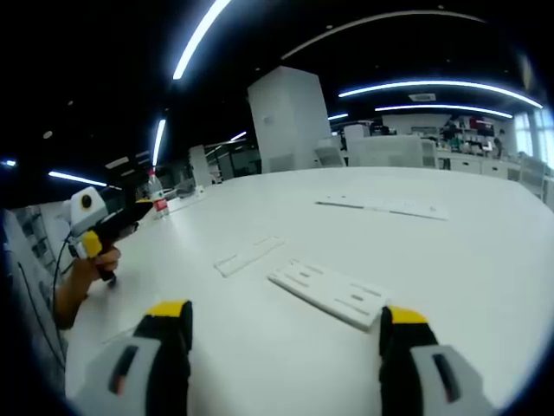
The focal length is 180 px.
- pixel (291, 265) range from camera: 20.3 cm.
- closer: pixel (389, 264) or pixel (352, 131): Pixel (389, 264).
- nearest pick (pixel (402, 277), pixel (399, 125)): Pixel (402, 277).
- the wider socket holder at (333, 292) depth estimate: 14.8 cm.
- camera range to pixel (276, 115): 265.7 cm.
- pixel (301, 121) camera depth: 262.1 cm.
- straight-line distance the wider socket holder at (333, 292) to pixel (276, 115): 310.2 cm.
- straight-line distance pixel (352, 131) to pixel (399, 125): 476.0 cm.
